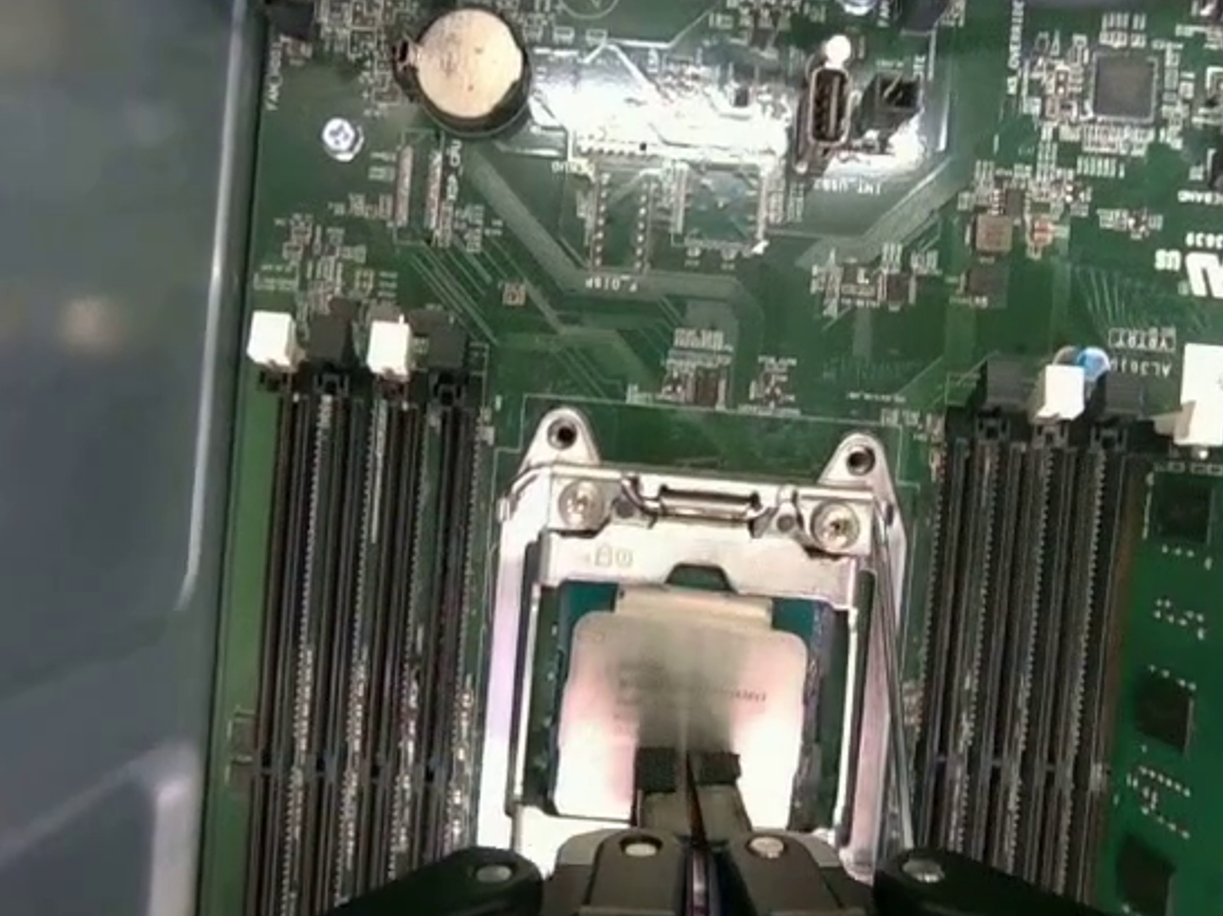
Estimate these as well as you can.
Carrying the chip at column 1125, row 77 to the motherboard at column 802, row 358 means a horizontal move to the left in the frame.
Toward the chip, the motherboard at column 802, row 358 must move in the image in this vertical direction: up.
